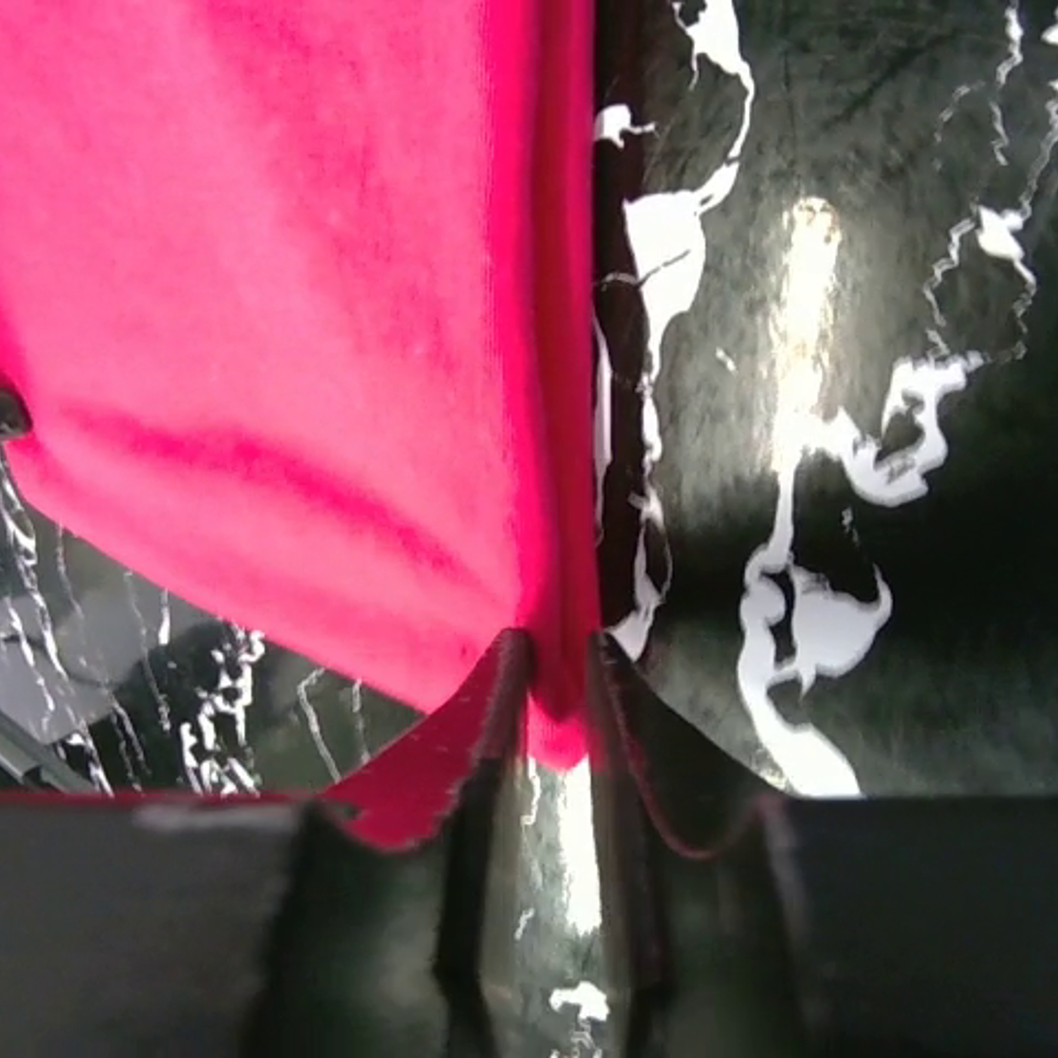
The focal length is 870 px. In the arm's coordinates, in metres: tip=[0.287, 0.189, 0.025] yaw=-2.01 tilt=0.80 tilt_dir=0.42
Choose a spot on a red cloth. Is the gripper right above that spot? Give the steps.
Red cloth: at (270, 241)
Where the gripper would land: (559, 647)
Offset right in the picture ≈ -0.066 m
Offset up in the picture ≈ 0.066 m
Picture right, in the arm's axes = (cos(yaw), sin(yaw)) = (cos(-2.01), sin(-2.01)) = (-0.425, -0.905)
Picture up, in the arm's axes = (-sin(yaw), cos(yaw)) = (0.905, -0.425)
Move = offset right × picture right + offset up × picture up = -0.066 × (-0.425, -0.905) + 0.066 × (0.905, -0.425) = (0.088, 0.032) m
Target = tip + move = (0.287, 0.189) + (0.088, 0.032) = (0.375, 0.221) m
Length of the move = √(0.088² + 0.032²) = 0.094 m
Lined up (within 0.02 m)? 0.094 ≥ 0.02, so no
